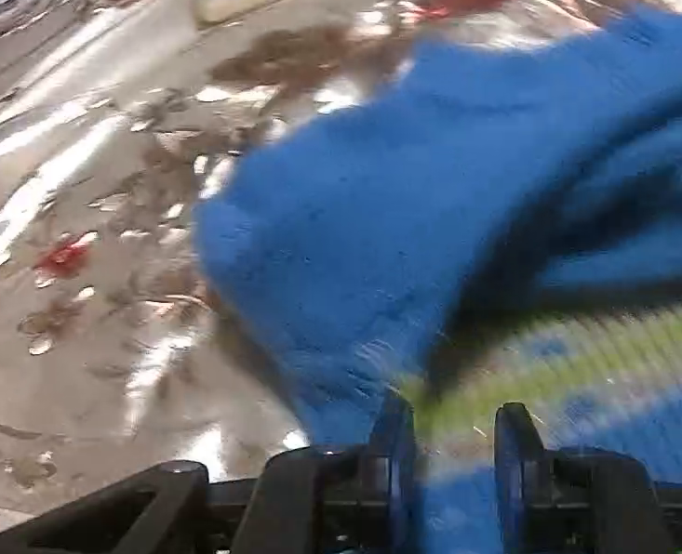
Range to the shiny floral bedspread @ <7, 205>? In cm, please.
37 centimetres
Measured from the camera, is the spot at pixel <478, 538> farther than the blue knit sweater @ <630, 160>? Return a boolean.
False
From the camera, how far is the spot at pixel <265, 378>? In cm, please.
22 centimetres
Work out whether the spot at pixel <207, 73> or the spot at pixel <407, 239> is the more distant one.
The spot at pixel <207, 73>
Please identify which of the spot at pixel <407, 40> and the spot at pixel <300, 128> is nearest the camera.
The spot at pixel <300, 128>
